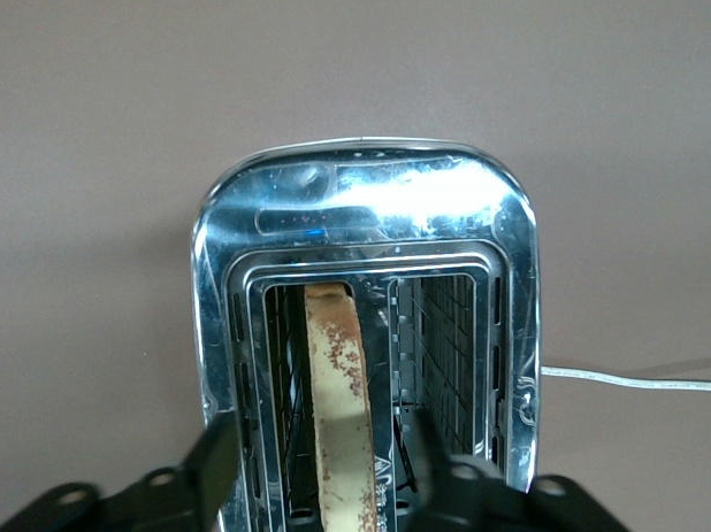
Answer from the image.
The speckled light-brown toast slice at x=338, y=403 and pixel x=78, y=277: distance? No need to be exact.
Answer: 292 mm
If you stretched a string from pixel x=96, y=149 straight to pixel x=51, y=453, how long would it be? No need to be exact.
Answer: 262 mm
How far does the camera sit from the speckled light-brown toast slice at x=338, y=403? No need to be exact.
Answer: 162 mm
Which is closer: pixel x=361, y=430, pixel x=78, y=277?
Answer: pixel x=361, y=430
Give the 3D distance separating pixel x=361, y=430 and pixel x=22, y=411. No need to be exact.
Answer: 356 mm
